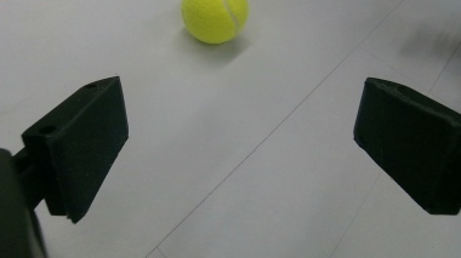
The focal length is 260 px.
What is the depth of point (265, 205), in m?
0.197
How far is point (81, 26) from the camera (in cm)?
26.8
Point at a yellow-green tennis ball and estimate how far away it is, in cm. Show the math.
Pixel: (214, 3)
Opposite edges: (182, 8), (248, 8)
Size in pixels = 248 - 182 = 66 px
Real size ≈ 6.2 cm
Distance = focal length * real size / size in pixels = 260 * 6.2 / 66 = 24.4 cm
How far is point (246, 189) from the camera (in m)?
0.201
